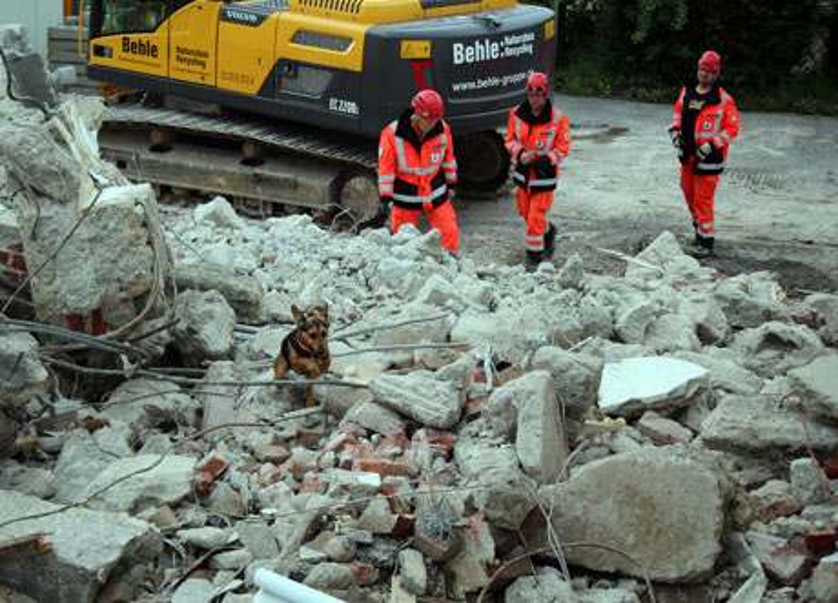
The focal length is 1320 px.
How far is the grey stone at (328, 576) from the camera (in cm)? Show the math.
Endpoints: (303, 579), (354, 578)
Actual size ≈ 17.2 cm
Apparent size = √((354 - 303)² + (579 - 578)²) = 51 px
Depth = focal length · actual size / apparent size = 1320 · 17.2 / 51 = 445.2 cm
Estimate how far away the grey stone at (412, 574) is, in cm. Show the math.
Endpoints: (411, 547), (415, 594)
Actual size ≈ 16.4 cm
Apparent size = √((415 - 411)² + (594 - 547)²) = 47 px
Depth = focal length · actual size / apparent size = 1320 · 16.4 / 47 = 460.6 cm
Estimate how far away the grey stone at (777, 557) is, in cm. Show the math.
Endpoints: (751, 550), (807, 550)
Actual size ≈ 20.4 cm
Apparent size = 807 - 751 = 56 px
Depth = focal length · actual size / apparent size = 1320 · 20.4 / 56 = 480.9 cm
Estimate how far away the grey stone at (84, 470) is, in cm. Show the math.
Endpoints: (100, 448), (53, 498)
Actual size ≈ 27.6 cm
Apparent size = √((100 - 53)² + (498 - 448)²) = 69 px
Depth = focal length · actual size / apparent size = 1320 · 27.6 / 69 = 528.0 cm
